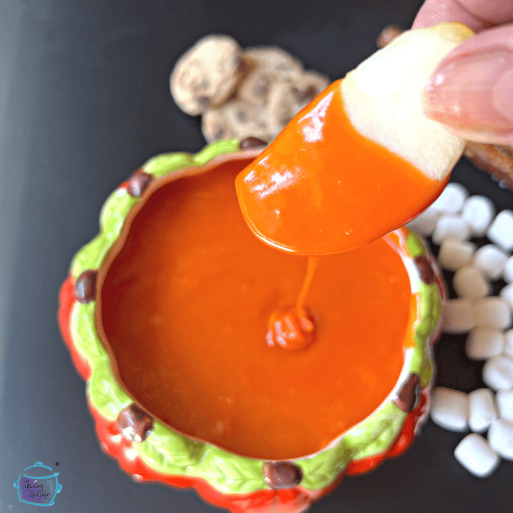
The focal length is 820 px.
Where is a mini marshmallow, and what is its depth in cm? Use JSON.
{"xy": [450, 409], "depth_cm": 25.0}
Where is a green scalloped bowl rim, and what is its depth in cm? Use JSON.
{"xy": [208, 454], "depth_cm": 20.9}
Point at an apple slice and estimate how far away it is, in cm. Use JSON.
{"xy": [356, 154], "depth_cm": 18.6}
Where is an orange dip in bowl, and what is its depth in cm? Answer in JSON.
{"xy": [222, 324], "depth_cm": 23.1}
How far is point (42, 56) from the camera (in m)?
0.293
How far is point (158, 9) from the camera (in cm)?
29.5
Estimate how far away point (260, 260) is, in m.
0.235
